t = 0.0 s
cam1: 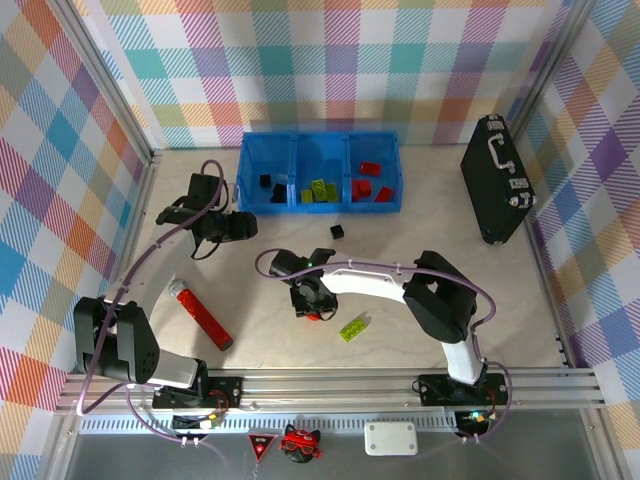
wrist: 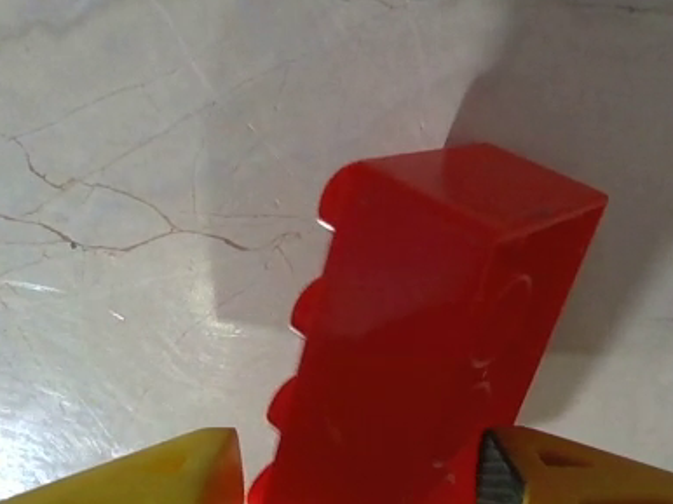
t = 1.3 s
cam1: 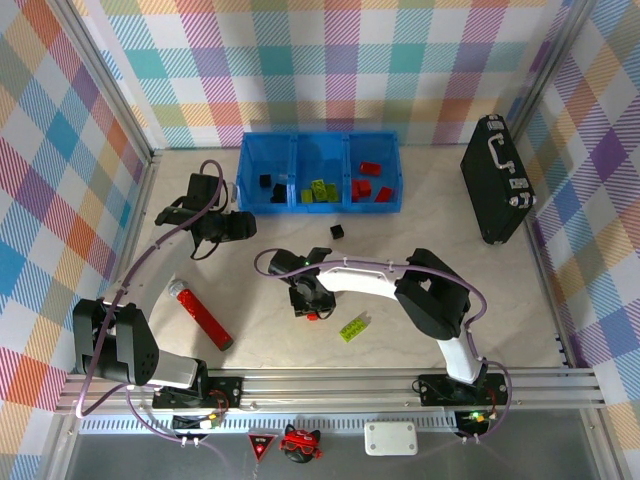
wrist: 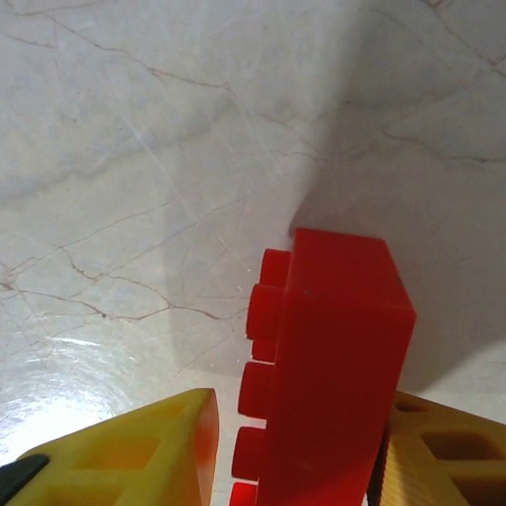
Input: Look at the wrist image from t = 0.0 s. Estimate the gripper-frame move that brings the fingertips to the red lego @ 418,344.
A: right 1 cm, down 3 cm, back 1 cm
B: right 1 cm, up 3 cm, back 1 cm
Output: B
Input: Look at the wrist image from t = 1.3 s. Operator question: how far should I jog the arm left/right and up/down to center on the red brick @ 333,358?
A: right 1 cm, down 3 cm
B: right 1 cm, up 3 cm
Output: B
